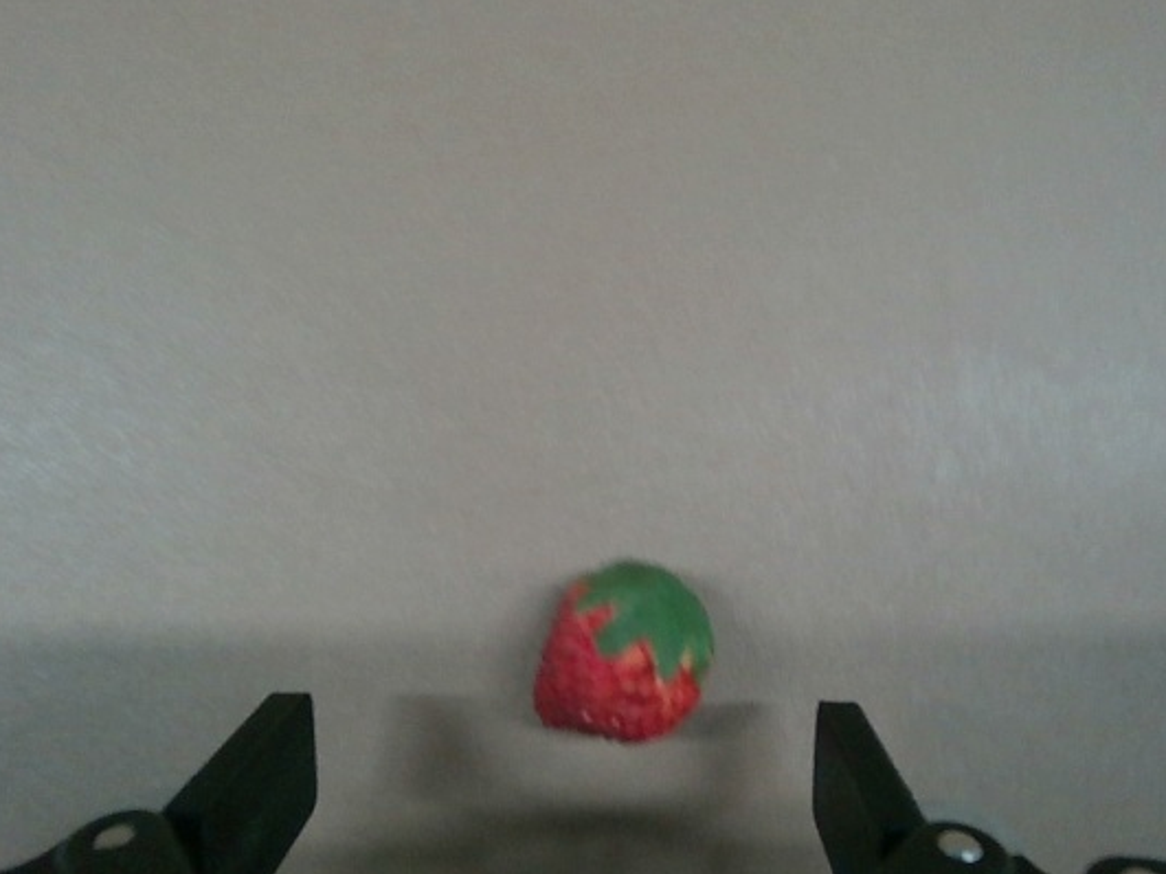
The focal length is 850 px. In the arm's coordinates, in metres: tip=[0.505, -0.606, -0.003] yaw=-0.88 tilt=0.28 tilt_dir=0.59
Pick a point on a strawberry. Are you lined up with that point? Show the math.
Strawberry: at (629, 648)
Going straight down, the gripper lands at: (566, 744)
Gap right in the image ≈ 0.012 m
Gap up in the image ≈ 0.020 m
Image right, in the arm's axes = (cos(yaw), sin(yaw)) = (cos(-0.88), sin(-0.88)) = (0.637, -0.771)
Image up, in the arm's axes = (-sin(yaw), cos(yaw)) = (0.771, 0.637)
Move = gap right × image right + gap up × image up = 0.012 × (0.637, -0.771) + 0.020 × (0.771, 0.637) = (0.023, 0.003) m
New position = tip + move = (0.505, -0.606) + (0.023, 0.003) = (0.528, -0.603) m
Length of the move = √(0.023² + 0.003²) = 0.023 m
Lined up (within 0.02 m)? 0.023 ≥ 0.02, so no
